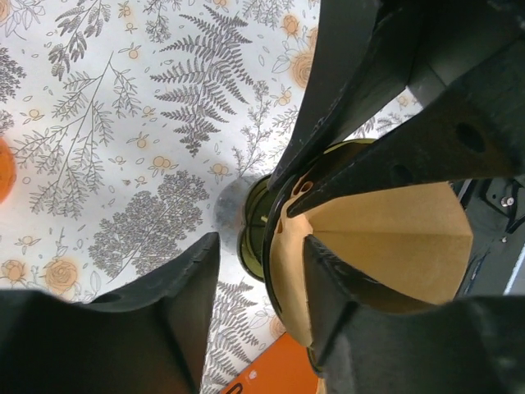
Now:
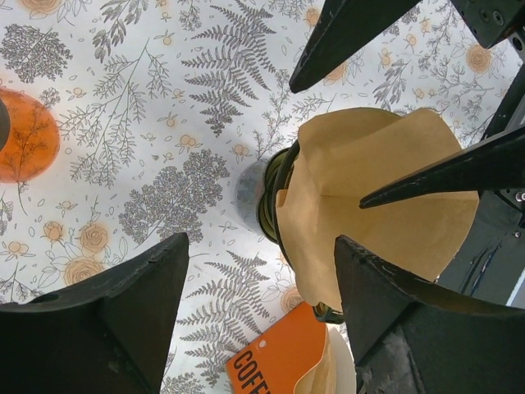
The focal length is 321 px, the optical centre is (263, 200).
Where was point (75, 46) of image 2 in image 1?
[28, 63]
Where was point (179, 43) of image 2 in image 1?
[146, 56]
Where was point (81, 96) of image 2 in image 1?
[38, 119]
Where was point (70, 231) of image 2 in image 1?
[33, 270]
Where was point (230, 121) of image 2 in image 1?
[207, 138]
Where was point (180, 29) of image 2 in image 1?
[147, 41]
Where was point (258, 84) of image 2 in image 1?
[235, 97]
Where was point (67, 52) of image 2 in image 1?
[19, 69]
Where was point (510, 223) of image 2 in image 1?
[497, 229]
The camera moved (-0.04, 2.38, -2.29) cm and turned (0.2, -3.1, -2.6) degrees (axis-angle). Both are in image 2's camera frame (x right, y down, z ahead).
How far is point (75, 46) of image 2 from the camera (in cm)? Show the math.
Match in image 1: (28, 63)
Lens distortion: small
Without the rotation = (28, 63) rotated by (-0.2, 3.1, 2.6) degrees = (60, 60)
Shift in x = 60 − 75 = -15 px
Pixels from centre = 60 − 263 = -203 px
Depth = (focal length × move right − pixels from centre × move ahead) ÷ shift = (321 × (-0.04) − (-203) × (-2.29)) ÷ (-15) = (-12.84 − 464.87) ÷ (-15) = -477.71 ÷ (-15) = 31.8 cm
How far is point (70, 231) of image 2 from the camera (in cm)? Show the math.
Match in image 1: (33, 270)
Lens distortion: small
Without the rotation = (33, 270) rotated by (-0.2, 3.1, 2.6) degrees = (55, 259)
Shift in y = 259 − 231 = 28 px
Pixels from centre = 259 − 200 = 59 px
Depth = (focal length × move down − pixels from centre × move ahead) ÷ shift = (321 × 2.38 − 59 × (-2.29)) ÷ 28 = (763.98 − (-135.11)) ÷ 28 = 899.09 ÷ 28 = 32.1 cm
